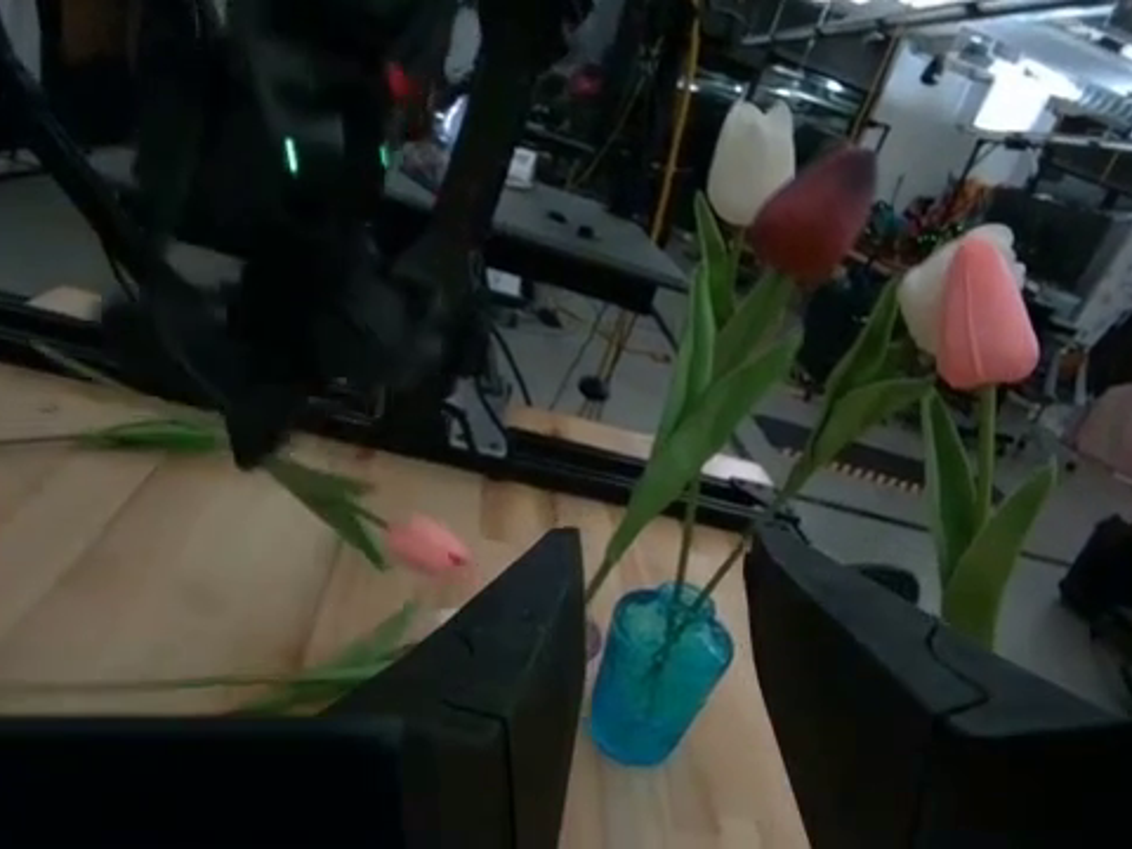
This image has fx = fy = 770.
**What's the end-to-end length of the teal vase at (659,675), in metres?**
Around 0.106 m.

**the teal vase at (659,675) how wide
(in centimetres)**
Around 6.4 cm.

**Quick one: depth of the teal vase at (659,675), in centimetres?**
Around 40.5 cm.

